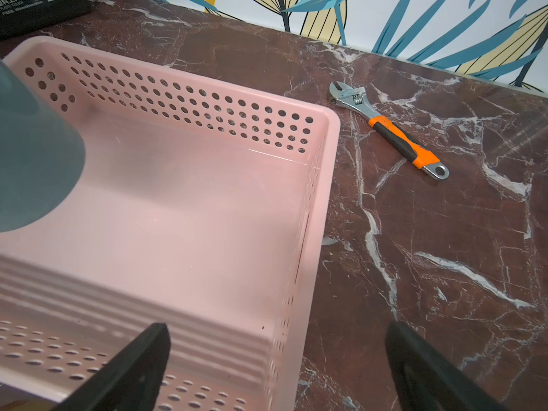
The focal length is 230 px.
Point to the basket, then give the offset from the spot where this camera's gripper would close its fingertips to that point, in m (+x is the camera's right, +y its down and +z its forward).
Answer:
[185, 96], offset (-0.101, -0.163, 0.163)

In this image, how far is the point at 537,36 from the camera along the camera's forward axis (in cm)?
35.9

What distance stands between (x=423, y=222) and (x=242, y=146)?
9.53 inches

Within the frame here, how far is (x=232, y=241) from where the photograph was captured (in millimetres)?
254

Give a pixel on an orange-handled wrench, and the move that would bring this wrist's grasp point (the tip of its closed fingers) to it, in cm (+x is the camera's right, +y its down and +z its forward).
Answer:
(391, 132), offset (16.1, -14.4, 22.1)

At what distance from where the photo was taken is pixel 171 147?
0.297 metres

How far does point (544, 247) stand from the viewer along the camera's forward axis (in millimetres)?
276

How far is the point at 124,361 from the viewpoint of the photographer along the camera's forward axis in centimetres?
7.3

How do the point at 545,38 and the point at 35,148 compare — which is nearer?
the point at 35,148

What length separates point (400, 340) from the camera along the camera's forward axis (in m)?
0.086

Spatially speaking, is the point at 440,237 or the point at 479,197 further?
the point at 479,197

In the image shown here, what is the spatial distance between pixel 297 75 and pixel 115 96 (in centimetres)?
25.9

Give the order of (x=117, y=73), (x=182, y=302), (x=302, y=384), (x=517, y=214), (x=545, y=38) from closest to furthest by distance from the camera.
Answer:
(x=302, y=384)
(x=182, y=302)
(x=117, y=73)
(x=517, y=214)
(x=545, y=38)

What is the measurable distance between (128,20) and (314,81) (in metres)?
0.340

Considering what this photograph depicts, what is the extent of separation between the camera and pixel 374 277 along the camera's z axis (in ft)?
0.821

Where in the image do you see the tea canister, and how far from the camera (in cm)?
(7, 124), 11.0 cm

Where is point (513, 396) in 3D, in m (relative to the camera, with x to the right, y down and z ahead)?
(0.224, 0.166, 0.215)

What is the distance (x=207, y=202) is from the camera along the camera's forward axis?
27.0 cm

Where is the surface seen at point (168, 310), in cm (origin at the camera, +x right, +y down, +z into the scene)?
(-10.2, 9.4, 22.6)

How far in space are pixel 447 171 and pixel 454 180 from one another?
0.069 ft
